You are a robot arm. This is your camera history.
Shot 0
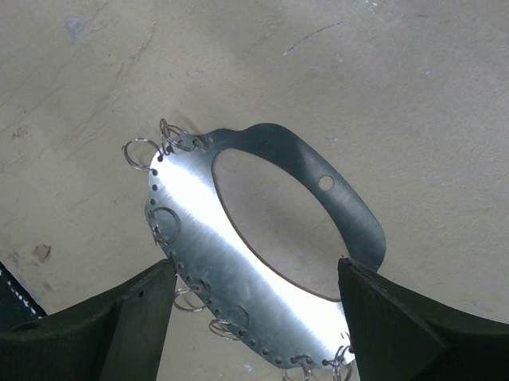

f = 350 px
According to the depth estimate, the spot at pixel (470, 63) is 6.8 in from the camera.
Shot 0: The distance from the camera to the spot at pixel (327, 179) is 7.8 in.
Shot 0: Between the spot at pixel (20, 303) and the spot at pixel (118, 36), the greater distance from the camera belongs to the spot at pixel (20, 303).
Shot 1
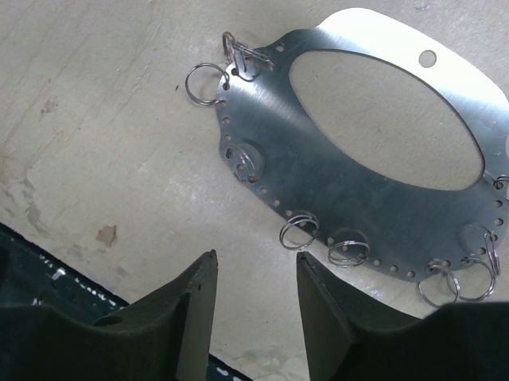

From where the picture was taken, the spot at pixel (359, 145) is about 7.4 in away.
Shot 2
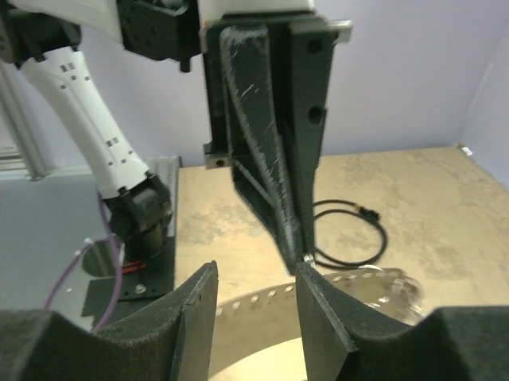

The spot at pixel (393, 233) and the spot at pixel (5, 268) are 26.3 in apart.
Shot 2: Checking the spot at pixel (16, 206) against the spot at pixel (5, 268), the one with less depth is the spot at pixel (5, 268).
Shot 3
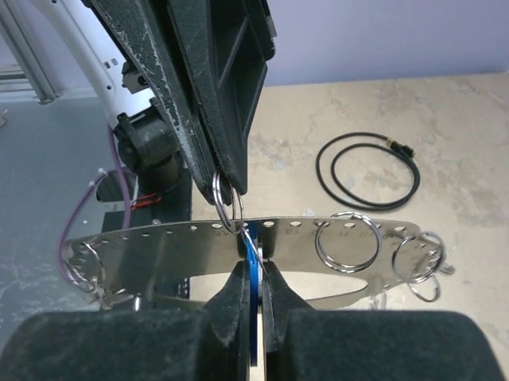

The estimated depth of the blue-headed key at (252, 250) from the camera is 5.2 in.
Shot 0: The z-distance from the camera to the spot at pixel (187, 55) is 8.4 in.
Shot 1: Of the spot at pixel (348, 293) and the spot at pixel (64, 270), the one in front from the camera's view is the spot at pixel (348, 293).
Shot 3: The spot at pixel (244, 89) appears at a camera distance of 6.0 in.
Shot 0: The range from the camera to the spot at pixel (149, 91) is 8.8 in.
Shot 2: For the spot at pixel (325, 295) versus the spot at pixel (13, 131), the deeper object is the spot at pixel (13, 131).
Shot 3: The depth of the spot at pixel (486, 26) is 28.2 in.
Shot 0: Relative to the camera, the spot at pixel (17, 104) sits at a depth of 10.0 in.
